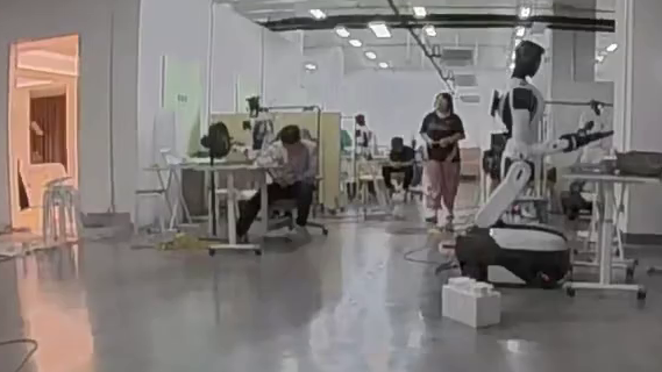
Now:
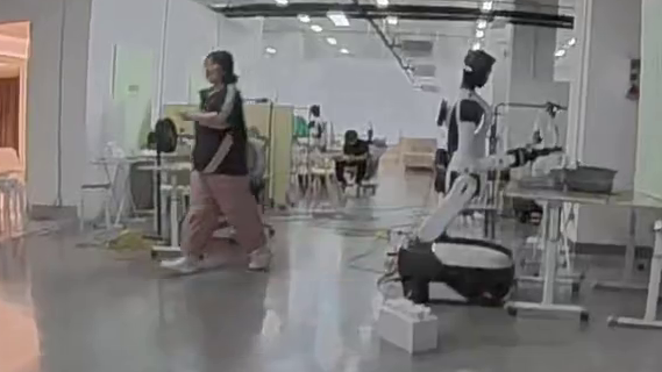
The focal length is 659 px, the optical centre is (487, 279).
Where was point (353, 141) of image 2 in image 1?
[399, 147]
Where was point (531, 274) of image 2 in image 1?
[585, 260]
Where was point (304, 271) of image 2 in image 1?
[356, 270]
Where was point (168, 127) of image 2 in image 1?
[220, 131]
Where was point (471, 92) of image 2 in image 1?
[523, 81]
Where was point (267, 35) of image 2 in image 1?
[307, 50]
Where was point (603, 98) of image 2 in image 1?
[648, 89]
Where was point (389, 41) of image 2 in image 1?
[429, 51]
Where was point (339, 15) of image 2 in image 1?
[380, 26]
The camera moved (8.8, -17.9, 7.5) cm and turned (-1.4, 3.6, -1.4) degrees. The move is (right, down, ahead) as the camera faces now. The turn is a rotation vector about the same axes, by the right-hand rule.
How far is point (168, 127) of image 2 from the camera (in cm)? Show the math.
In image 1: (220, 131)
Lens distortion: too large to triangulate
Depth: about 554.4 cm
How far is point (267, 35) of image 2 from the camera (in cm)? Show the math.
In image 1: (307, 50)
Lens distortion: too large to triangulate
Depth: about 637.6 cm
